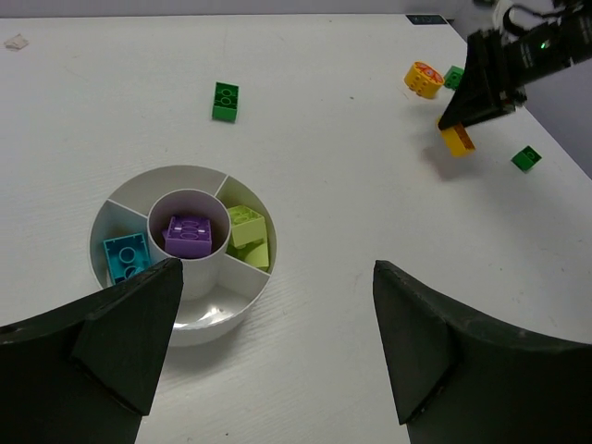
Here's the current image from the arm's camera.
pixel (x=561, y=277) z-depth: 52 centimeters
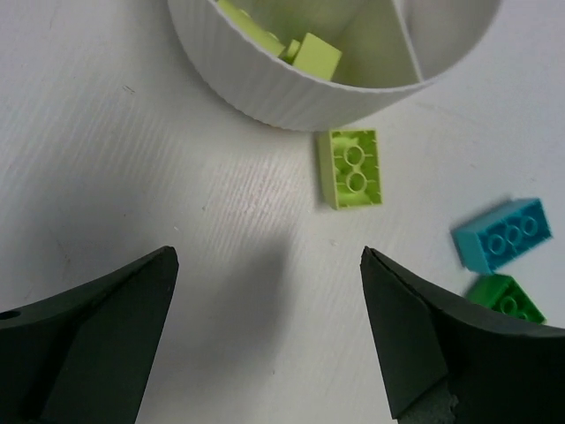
pixel (x=464, y=33) z-depth: 15 centimeters
